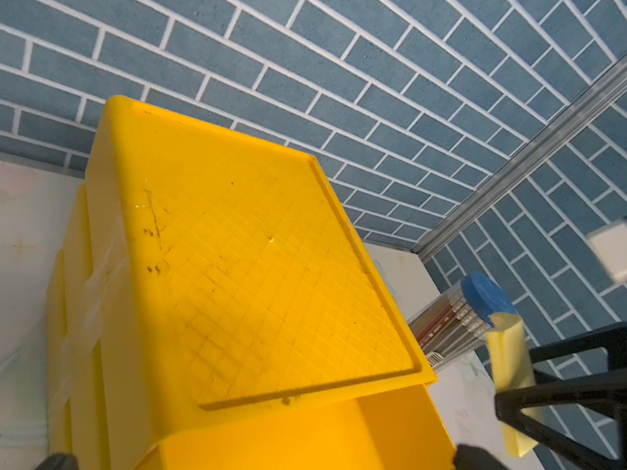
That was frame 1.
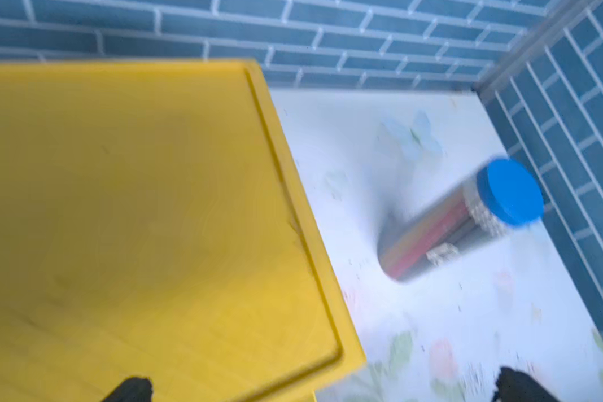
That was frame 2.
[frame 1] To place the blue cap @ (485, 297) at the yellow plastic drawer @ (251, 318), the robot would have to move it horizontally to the left in the image.
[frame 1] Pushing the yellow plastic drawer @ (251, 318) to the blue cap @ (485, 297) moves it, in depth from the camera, farther
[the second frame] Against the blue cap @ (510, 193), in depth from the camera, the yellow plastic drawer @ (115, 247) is closer.
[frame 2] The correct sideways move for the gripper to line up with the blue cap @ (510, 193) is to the right.
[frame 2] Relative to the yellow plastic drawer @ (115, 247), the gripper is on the right.
